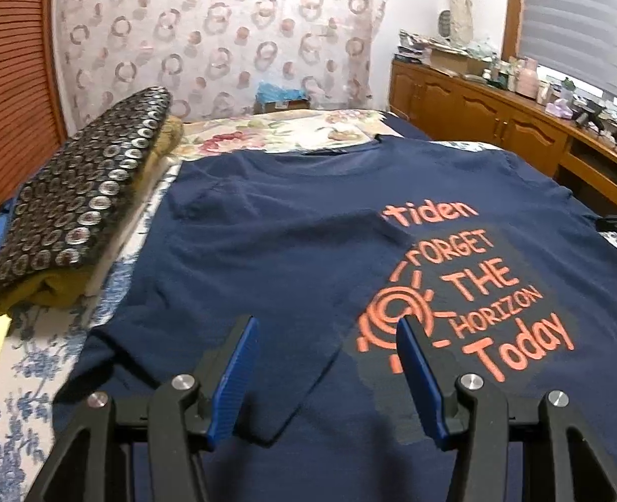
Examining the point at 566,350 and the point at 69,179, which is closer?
the point at 566,350

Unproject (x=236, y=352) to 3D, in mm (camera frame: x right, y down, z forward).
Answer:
(-23, 33, 94)

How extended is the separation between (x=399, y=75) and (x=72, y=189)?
231.4cm

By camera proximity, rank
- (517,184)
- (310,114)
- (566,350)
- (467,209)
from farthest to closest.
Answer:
1. (310,114)
2. (517,184)
3. (467,209)
4. (566,350)

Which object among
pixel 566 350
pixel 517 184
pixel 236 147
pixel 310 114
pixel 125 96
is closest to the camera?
pixel 566 350

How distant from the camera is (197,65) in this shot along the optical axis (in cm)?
162.6

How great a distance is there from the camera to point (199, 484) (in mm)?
47

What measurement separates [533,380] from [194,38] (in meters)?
2.141

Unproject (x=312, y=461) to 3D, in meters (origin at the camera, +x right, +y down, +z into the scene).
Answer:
(0.000, 0.096, 0.118)

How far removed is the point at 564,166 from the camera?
3.149ft

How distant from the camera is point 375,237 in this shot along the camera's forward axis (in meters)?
0.233

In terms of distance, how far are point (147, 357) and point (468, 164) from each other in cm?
40.9

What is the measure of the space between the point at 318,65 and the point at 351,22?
1.295 ft

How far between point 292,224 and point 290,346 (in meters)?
0.100

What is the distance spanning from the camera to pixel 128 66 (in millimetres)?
1456

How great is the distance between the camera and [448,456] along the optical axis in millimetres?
113

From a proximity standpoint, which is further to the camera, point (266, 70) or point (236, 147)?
point (266, 70)

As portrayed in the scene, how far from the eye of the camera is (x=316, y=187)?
305 millimetres

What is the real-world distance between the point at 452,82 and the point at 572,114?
750 mm

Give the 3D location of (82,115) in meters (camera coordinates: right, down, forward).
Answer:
(-1.551, -0.890, 1.525)

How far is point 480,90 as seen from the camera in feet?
4.266

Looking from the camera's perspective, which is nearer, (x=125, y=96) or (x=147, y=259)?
(x=147, y=259)

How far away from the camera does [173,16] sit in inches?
53.57
